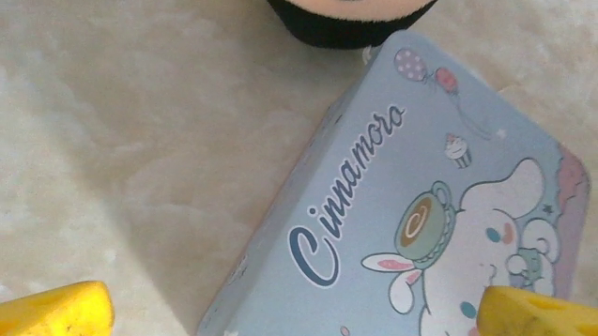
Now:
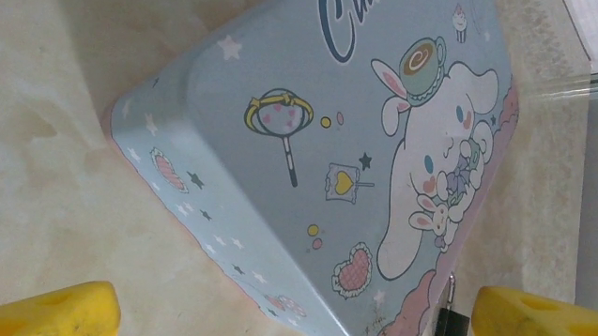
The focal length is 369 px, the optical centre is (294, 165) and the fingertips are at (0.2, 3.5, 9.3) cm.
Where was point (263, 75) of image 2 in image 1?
out of view
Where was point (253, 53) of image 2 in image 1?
[248, 330]
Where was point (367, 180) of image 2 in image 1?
out of view
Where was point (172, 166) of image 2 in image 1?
out of view
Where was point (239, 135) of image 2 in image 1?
out of view
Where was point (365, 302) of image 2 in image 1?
out of view
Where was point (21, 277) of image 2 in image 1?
out of view
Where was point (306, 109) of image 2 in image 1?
out of view
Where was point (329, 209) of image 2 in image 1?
out of view
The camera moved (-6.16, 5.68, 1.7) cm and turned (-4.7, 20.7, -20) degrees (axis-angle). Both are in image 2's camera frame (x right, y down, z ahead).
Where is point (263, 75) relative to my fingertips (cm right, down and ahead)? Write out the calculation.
In image 1: out of view, so can't triangulate
Depth ≈ 9.3 cm
Right of the camera = (x - centre x) · depth / focal length = (263 - 294) · 9.3 / 369 = -0.8 cm
Down from the camera = (y - centre y) · depth / focal length = (75 - 165) · 9.3 / 369 = -2.3 cm
From the fingertips = (right, down, depth) - fingertips = (-0.8, -2.3, 9.3) - (0.2, 3.5, 9.3) = (-1.0, -5.8, 0.0) cm
Between the fingers? no
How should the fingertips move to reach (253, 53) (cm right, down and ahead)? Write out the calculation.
In image 1: (248, 330)
Lens distortion: small
Without the rotation = (248, 330) rotated by (4.7, -20.7, 20) degrees = (48, 263)
Disparity in y = 263 - 53 = 210 px
Pixels from centre = 263 - 165 = 98 px
Depth = (focal length · move down - pixels from centre · move ahead) / disparity = (369 · 5.68 - 98 · 1.7) / 210 = (2095.92 - 166.6) / 210 = 1929.32 / 210 = 9.2 cm
Right of the camera = (x - centre x) · depth / focal length = (253 - 294) · 9.2 / 369 = -1.0 cm
Down from the camera = (y - centre y) · depth / focal length = (53 - 165) · 9.2 / 369 = -2.8 cm
From the fingertips = (right, down, depth) - fingertips = (-1.0, -2.8, 9.2) - (0.2, 3.5, 9.3) = (-1.2, -6.3, -0.1) cm
Between the fingers? no
